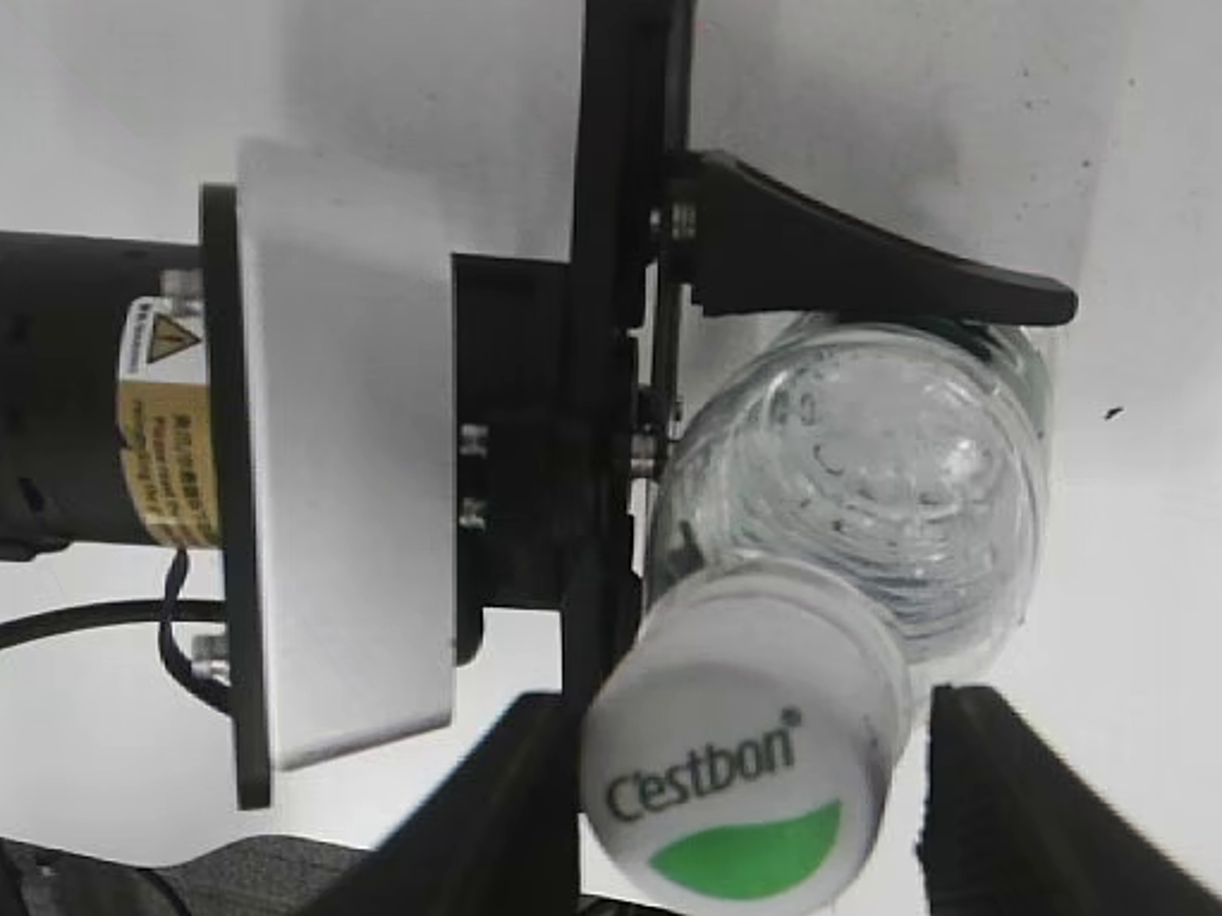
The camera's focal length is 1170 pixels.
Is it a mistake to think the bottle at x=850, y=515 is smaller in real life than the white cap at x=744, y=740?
yes
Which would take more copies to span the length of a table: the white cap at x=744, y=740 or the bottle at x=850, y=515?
the white cap
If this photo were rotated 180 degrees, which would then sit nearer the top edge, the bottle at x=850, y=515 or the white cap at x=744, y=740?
the white cap
